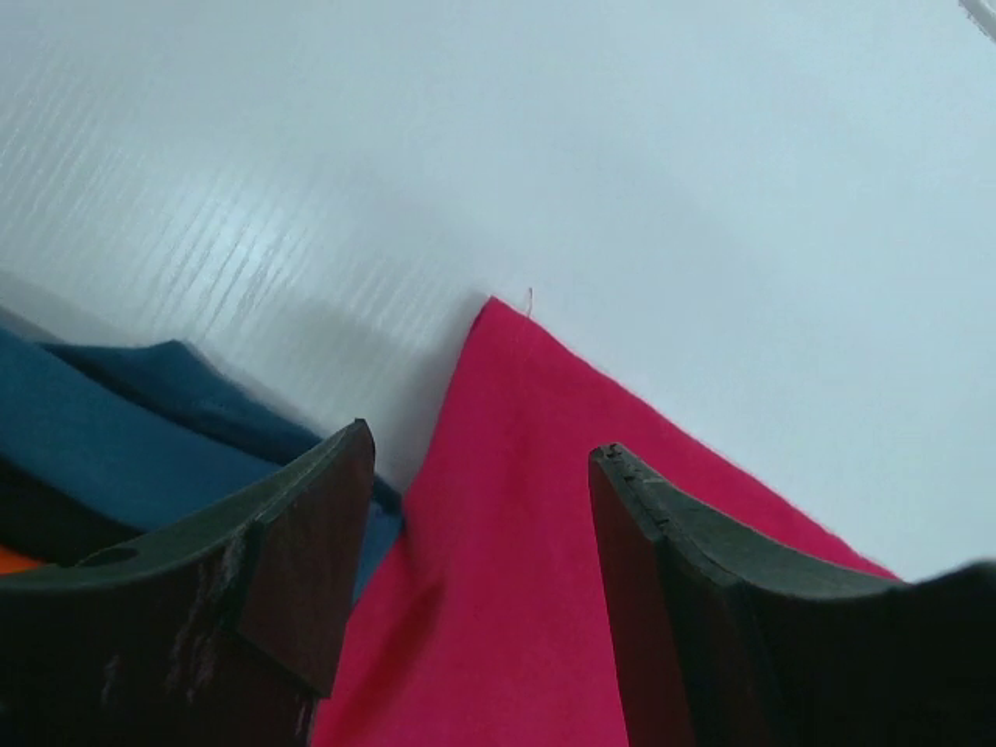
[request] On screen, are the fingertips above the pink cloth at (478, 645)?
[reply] yes
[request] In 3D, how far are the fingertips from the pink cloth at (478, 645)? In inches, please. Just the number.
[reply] 4.5
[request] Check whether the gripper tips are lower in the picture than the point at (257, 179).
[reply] yes
